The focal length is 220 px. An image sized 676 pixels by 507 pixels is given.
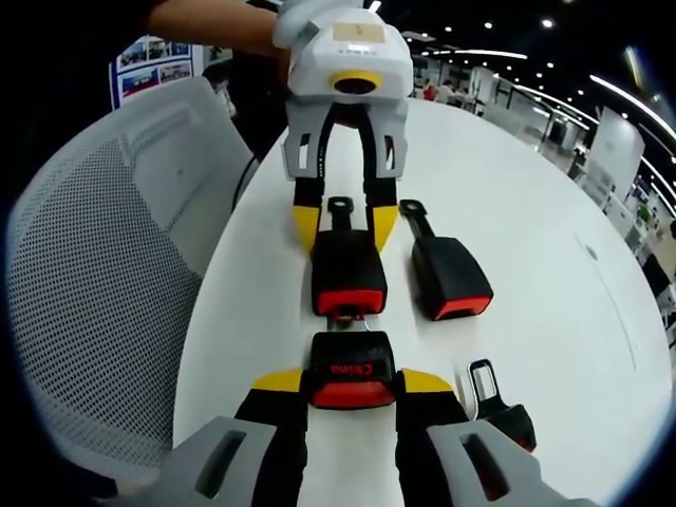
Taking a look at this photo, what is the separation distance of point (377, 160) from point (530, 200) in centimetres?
38.6

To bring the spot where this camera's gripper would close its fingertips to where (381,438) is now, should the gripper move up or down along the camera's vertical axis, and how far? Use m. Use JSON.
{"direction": "down", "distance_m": 0.049}

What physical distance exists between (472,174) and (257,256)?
1.300 feet

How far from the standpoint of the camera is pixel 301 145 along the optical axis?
15.9 cm

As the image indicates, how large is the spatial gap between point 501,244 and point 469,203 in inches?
3.35

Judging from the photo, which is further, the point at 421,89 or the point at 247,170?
the point at 421,89

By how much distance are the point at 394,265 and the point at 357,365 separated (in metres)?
0.107

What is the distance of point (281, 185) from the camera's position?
28.8 centimetres

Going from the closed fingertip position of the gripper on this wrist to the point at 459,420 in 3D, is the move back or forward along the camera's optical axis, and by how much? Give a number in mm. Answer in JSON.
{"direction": "back", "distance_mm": 70}

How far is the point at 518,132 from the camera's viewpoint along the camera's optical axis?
93.8cm

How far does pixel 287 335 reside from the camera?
15.2 centimetres

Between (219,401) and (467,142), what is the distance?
0.756 meters

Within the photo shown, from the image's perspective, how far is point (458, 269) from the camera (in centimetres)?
15.9

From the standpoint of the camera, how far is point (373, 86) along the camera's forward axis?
103 millimetres

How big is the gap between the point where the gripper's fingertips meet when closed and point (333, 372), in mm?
18

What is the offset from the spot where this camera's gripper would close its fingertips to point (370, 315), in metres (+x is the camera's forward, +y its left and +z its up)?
(0.041, -0.015, 0.021)

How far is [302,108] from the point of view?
0.462ft

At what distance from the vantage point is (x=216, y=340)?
14.3 centimetres

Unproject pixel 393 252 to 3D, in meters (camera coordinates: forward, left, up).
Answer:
(0.210, -0.046, 0.008)

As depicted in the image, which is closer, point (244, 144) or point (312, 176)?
point (312, 176)

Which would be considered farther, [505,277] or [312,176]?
[505,277]

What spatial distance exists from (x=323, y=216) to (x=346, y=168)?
0.128 metres

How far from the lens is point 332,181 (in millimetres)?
297

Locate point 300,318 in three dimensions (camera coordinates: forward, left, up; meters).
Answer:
(0.162, 0.034, -0.043)

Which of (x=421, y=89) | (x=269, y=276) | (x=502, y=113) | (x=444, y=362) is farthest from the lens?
(x=421, y=89)

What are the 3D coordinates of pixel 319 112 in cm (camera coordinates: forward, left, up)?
(14.4, 2.0, 11.5)

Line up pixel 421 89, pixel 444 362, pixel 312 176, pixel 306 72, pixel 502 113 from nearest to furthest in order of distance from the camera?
pixel 306 72 < pixel 444 362 < pixel 312 176 < pixel 502 113 < pixel 421 89
